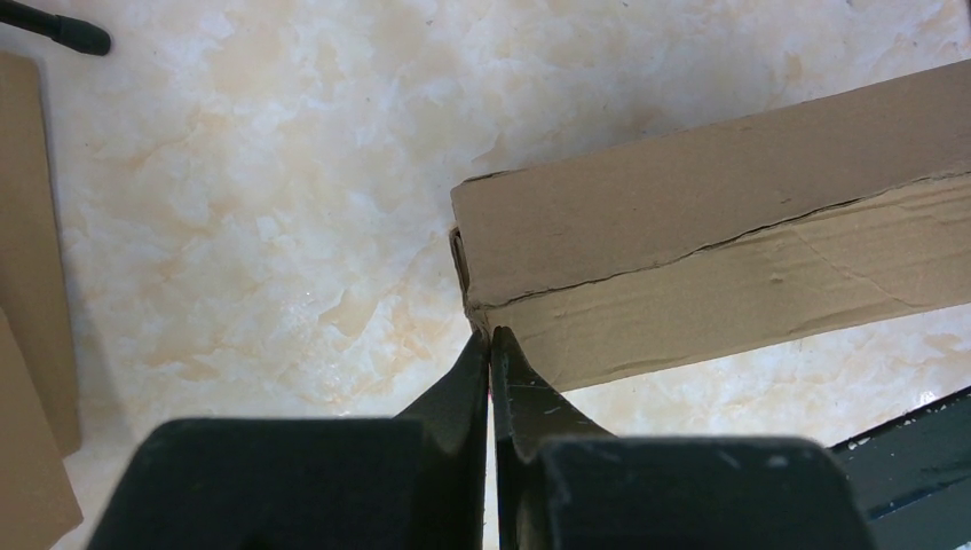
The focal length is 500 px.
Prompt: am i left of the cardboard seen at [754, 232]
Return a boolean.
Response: true

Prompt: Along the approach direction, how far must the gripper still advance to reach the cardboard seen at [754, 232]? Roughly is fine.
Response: approximately 3 cm

